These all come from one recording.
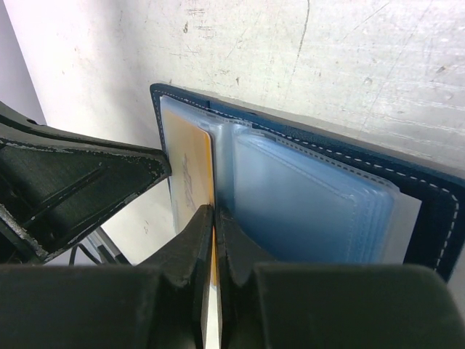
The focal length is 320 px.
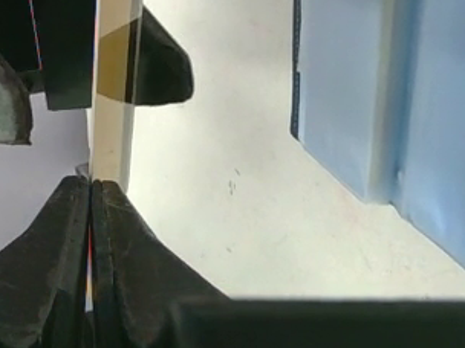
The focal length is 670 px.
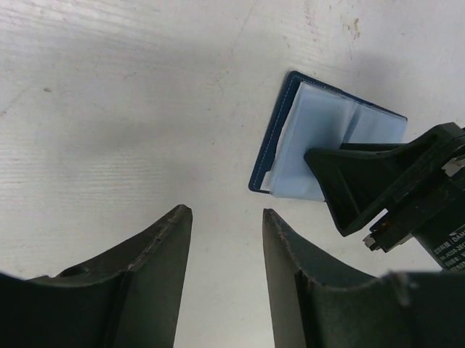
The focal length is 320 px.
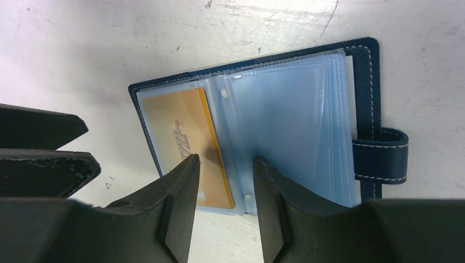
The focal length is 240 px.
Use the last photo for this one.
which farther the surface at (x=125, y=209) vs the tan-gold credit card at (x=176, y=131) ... the tan-gold credit card at (x=176, y=131)
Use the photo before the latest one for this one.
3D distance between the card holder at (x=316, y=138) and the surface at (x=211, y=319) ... 7.9 inches
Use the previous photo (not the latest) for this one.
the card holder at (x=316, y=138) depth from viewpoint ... 11.0 inches
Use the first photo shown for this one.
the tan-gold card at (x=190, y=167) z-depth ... 6.2 inches
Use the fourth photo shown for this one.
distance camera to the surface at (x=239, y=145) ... 5.9 inches
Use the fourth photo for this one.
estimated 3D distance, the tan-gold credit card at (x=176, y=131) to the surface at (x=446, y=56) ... 5.8 inches
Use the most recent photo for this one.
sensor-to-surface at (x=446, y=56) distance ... 3.8 inches
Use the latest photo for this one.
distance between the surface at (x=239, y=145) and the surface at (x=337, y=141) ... 2.3 inches
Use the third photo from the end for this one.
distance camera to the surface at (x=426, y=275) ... 10.5 inches
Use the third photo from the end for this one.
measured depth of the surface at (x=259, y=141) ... 14.6 inches
